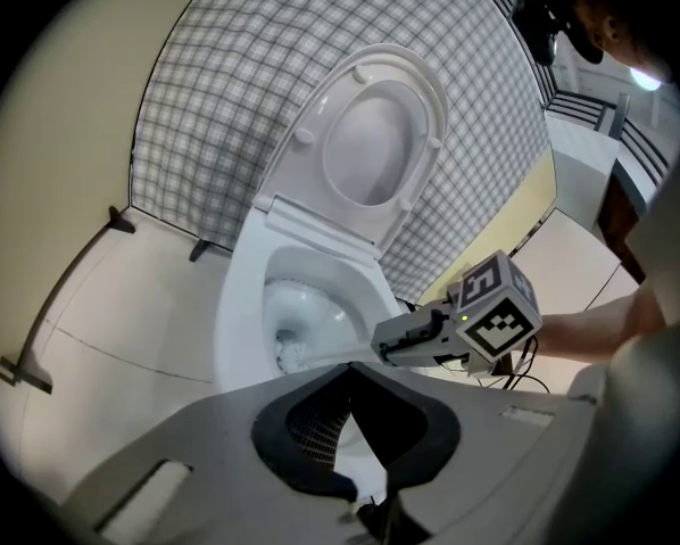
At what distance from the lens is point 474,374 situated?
0.149 meters

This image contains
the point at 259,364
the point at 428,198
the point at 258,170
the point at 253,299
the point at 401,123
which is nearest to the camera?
the point at 259,364

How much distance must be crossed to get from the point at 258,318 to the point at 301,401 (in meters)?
0.146

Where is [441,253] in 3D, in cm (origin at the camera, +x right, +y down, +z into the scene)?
(67.9, -13.0, 104.5)

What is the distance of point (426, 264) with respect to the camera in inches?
42.87

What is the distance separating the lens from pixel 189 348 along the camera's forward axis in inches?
16.00

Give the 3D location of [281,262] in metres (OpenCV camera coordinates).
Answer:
(-0.124, -0.022, 0.353)

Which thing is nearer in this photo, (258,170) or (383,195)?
(383,195)

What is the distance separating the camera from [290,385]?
0.076 meters

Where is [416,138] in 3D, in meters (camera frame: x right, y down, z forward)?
(0.206, -0.362, 0.369)

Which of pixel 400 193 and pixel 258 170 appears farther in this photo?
pixel 258 170

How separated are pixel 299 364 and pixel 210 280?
503 mm

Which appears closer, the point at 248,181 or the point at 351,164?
the point at 351,164

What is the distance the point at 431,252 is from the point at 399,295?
41.3 centimetres

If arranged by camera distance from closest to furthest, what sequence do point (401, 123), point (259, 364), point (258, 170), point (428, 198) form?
point (259, 364)
point (401, 123)
point (258, 170)
point (428, 198)

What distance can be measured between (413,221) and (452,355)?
79.2 cm

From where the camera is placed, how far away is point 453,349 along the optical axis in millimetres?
159

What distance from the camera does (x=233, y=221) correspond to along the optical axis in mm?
644

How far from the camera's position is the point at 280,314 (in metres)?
0.419

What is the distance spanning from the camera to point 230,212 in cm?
61.7

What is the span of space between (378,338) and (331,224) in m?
0.297

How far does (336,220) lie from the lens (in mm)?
427

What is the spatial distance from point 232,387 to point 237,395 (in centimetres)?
8.0
